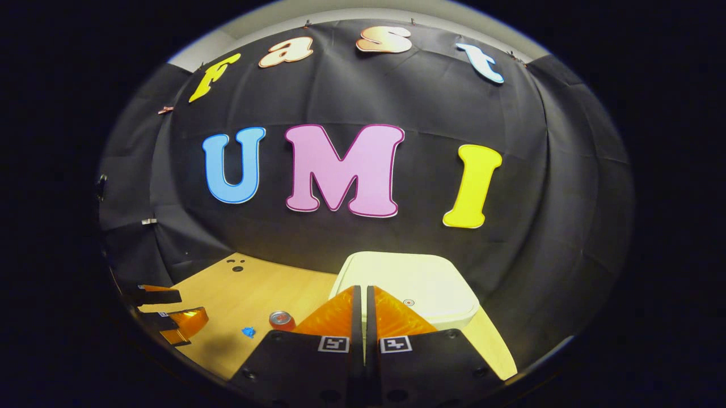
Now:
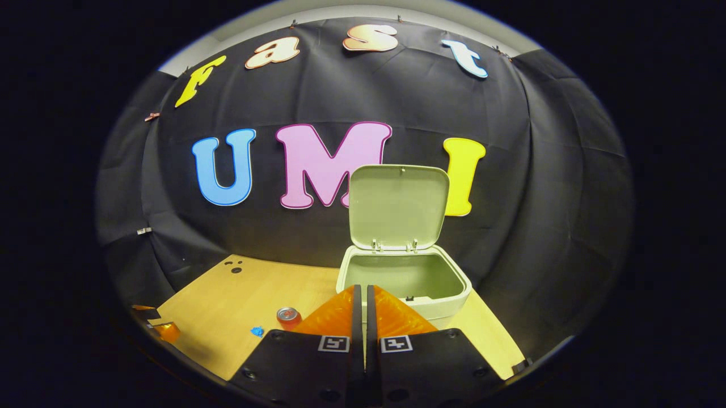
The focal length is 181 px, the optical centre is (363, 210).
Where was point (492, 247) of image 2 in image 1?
[502, 261]
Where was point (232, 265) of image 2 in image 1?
[234, 263]
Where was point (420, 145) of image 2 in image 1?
[433, 151]
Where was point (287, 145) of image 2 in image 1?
[296, 145]
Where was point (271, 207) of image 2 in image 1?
[276, 208]
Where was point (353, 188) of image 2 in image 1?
[361, 194]
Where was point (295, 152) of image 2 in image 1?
[303, 152]
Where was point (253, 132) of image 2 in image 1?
[262, 131]
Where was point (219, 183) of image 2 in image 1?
[226, 180]
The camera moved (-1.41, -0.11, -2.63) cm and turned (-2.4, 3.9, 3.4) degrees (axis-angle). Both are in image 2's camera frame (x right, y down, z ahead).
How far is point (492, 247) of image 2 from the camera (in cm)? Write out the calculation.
Match in image 1: (502, 261)
Lens distortion: too large to triangulate
Estimated depth: about 63.4 cm
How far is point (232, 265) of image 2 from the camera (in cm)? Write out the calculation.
Match in image 1: (234, 263)
Lens distortion: too large to triangulate
Estimated depth: about 66.6 cm
